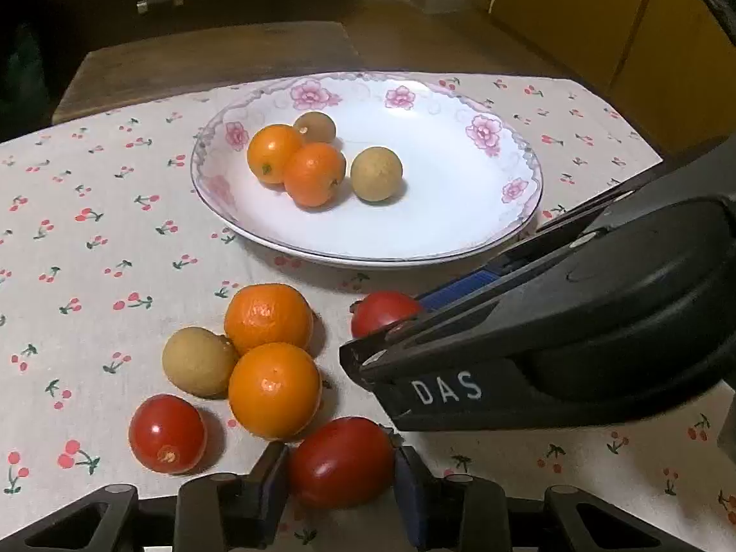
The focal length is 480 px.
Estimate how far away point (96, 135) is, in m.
0.298
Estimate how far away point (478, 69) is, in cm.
93.6
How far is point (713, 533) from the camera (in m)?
0.157
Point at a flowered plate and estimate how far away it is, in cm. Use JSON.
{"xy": [474, 180], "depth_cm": 26.0}
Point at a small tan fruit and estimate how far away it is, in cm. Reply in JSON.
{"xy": [198, 360], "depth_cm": 17.0}
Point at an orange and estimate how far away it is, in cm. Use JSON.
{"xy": [274, 383], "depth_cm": 15.8}
